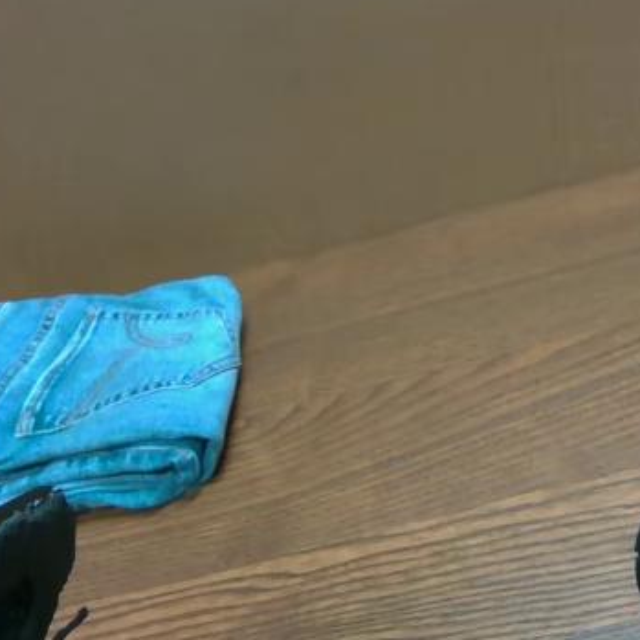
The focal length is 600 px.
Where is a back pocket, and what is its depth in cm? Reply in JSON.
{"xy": [136, 353], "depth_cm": 41.8}
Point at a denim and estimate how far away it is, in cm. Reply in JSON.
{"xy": [68, 395], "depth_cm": 39.8}
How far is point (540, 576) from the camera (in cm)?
26.0
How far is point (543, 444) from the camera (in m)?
0.324
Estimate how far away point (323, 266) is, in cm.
59.0
